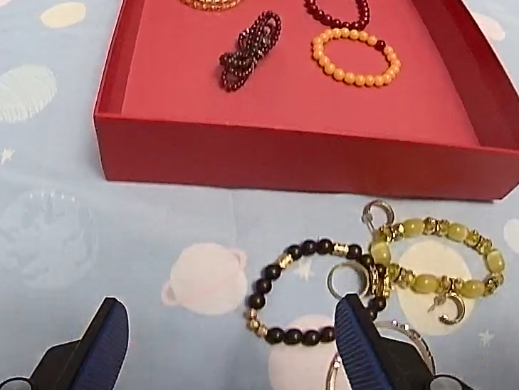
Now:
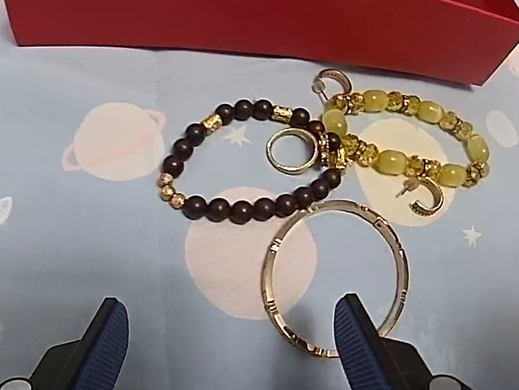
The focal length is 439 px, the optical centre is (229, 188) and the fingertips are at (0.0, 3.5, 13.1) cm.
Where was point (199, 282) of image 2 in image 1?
out of view
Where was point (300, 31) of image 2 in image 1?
[350, 172]
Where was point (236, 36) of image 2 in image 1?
[298, 178]
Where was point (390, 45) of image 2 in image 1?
[425, 178]
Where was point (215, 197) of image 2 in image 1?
[290, 327]
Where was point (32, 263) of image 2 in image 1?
[143, 382]
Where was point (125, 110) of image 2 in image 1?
[212, 250]
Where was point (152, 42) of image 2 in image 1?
[227, 183]
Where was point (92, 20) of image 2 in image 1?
[179, 168]
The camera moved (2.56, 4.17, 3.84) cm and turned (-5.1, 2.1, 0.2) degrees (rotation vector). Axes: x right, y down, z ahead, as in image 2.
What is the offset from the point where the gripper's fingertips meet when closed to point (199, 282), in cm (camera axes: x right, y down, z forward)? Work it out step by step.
Match in image 1: out of view, so can't triangulate
Estimated depth ≈ 14.5 cm
Right of the camera = (x - centre x) × depth / focal length = (199 - 229) × 14.5 / 439 = -1.0 cm
Down from the camera = (y - centre y) × depth / focal length = (282 - 188) × 14.5 / 439 = 3.1 cm
Offset = (right, down, depth) - fingertips = (-1.0, 3.1, 14.5) - (0.0, 3.5, 13.1) = (-1.0, -0.4, 1.4) cm
If I closed now, would that point be between the fingertips? maybe
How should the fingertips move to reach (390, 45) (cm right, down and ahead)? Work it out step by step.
Match in image 1: (425, 178)
Lens distortion: too large to triangulate
Estimated depth ≈ 18.6 cm
Right of the camera ≈ 7.5 cm
Down from the camera ≈ -6.6 cm
Offset = (right, down, depth) - fingertips = (7.5, -6.6, 18.6) - (0.0, 3.5, 13.1) = (7.5, -10.1, 5.5) cm
If I closed now, would that point be between the fingertips? no
